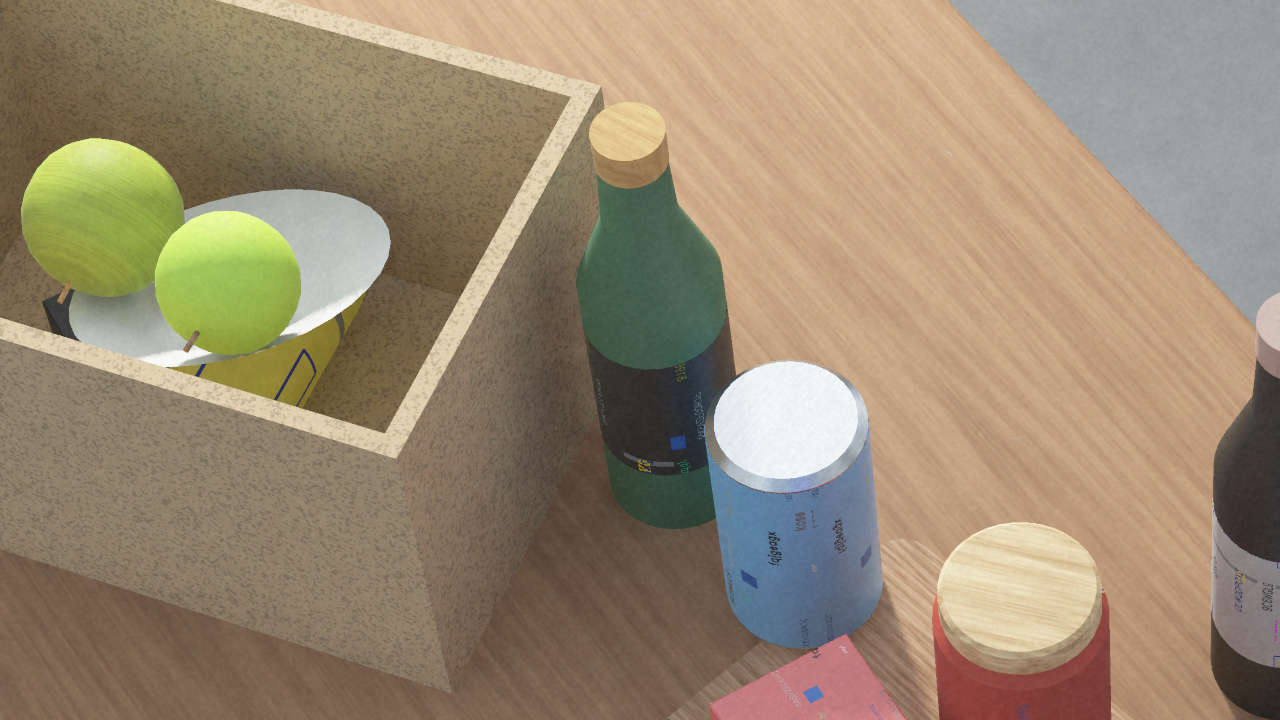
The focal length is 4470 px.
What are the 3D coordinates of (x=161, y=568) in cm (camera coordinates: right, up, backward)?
(-20.3, -8.8, -189.3)

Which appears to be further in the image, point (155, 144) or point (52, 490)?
point (155, 144)

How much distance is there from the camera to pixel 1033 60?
10.241 ft

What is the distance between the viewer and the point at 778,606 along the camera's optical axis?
1.843 meters

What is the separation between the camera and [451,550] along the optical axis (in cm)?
182.6

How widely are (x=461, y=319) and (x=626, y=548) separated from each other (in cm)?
17.7

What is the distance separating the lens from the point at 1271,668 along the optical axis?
5.901ft

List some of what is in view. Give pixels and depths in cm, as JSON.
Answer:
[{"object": "bottle", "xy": [651, 324], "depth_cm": 180.1}, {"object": "jar", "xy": [1021, 628], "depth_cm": 170.6}]

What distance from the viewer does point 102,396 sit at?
1796 millimetres

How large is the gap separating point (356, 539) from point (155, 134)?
0.277m

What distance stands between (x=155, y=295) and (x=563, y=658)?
236mm

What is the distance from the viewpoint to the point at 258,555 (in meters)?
1.848

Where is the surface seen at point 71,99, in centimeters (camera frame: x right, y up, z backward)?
(-25.4, 11.7, -200.0)

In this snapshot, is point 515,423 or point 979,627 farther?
point 515,423

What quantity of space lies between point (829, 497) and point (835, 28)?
357 millimetres

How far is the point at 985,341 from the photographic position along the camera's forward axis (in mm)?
1958

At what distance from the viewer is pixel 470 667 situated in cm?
188.1

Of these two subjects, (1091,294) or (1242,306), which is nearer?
(1091,294)
